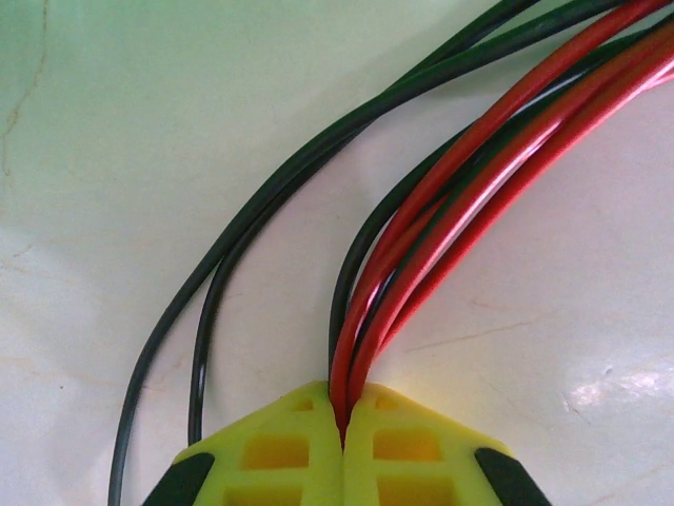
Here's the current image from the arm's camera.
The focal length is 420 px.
What is the depth value of the point at (191, 382)?
[A] 2.4 inches [B] 1.5 inches [C] 6.6 inches [D] 4.0 inches
D
Estimate the depth separation of the point at (233, 302) relative to the point at (646, 251).
[A] 2.0 inches [B] 0.9 inches
B
Find the depth of the point at (278, 343).
[A] 3.7 inches [B] 7.2 inches [C] 13.9 inches
A
farther from camera: the point at (559, 46) than the point at (158, 479)?
[A] No [B] Yes
A
What's the depth of the point at (551, 188) in this frame?
[A] 1.5 inches [B] 11.5 inches [C] 2.9 inches [D] 5.8 inches
C
